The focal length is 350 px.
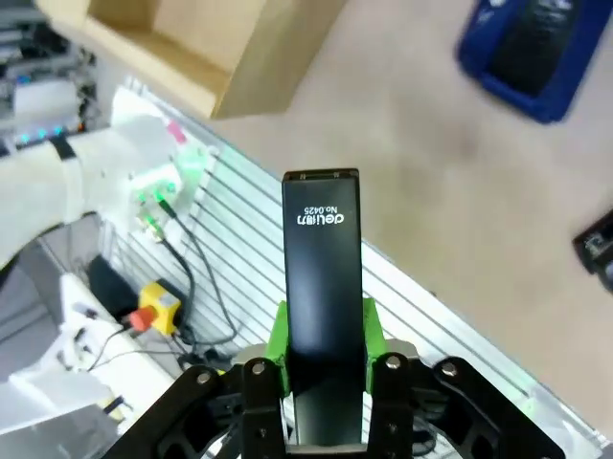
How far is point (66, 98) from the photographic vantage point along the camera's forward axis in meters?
1.511

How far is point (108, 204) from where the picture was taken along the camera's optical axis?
43.7 cm

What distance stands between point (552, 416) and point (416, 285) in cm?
30.1

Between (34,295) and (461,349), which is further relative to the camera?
(34,295)

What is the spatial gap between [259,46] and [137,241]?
563 millimetres

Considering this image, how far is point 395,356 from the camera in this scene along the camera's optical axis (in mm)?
119

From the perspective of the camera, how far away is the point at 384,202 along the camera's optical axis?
0.843ft

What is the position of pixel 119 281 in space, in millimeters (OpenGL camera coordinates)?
(-433, -105, -726)

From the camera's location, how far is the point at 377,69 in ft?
0.728

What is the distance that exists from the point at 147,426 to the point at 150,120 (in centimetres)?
49.2

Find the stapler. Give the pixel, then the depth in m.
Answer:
(321,240), 0.129 m

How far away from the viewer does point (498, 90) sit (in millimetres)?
150

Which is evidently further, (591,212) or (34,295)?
(34,295)

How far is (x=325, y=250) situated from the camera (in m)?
0.129

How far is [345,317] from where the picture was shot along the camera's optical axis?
0.424 ft

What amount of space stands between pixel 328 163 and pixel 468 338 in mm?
311

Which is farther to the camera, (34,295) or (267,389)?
(34,295)

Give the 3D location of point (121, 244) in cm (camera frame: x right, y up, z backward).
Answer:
(-39.0, -1.7, -66.7)
